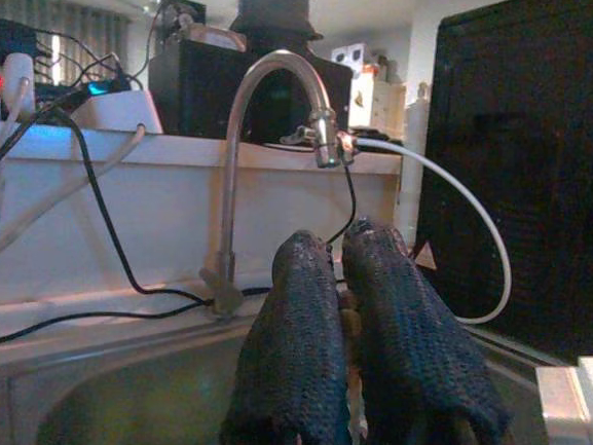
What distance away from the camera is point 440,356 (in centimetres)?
6.0

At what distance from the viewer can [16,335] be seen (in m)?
0.455

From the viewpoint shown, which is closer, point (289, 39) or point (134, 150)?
point (134, 150)

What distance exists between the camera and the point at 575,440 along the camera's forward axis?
11.7 cm

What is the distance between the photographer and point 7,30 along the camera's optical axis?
43.8cm

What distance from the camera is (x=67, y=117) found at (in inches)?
17.46

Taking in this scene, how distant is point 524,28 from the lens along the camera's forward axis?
0.501m

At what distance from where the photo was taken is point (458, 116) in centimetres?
58.4

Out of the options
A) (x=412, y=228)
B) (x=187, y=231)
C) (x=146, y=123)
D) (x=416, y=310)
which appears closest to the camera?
(x=416, y=310)

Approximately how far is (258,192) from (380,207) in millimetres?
275

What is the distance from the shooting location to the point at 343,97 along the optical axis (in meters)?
0.748

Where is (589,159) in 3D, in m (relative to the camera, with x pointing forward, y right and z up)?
(0.464, 0.337, 0.072)

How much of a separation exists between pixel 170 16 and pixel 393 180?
0.482 m

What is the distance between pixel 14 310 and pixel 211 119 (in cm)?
34.6

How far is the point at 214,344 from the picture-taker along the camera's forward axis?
0.509m

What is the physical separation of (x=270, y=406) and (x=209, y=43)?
626 mm

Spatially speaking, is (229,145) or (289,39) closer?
(229,145)

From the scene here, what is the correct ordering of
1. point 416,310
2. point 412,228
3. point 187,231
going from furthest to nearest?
1. point 412,228
2. point 187,231
3. point 416,310

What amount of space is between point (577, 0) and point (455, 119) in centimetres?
19.1

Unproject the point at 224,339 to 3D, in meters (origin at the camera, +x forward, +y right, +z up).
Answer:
(0.517, -0.088, -0.145)

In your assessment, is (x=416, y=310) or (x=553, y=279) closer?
(x=416, y=310)

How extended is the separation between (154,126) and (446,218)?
1.406ft

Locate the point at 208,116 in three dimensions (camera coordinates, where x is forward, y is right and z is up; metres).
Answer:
(0.611, -0.129, 0.156)
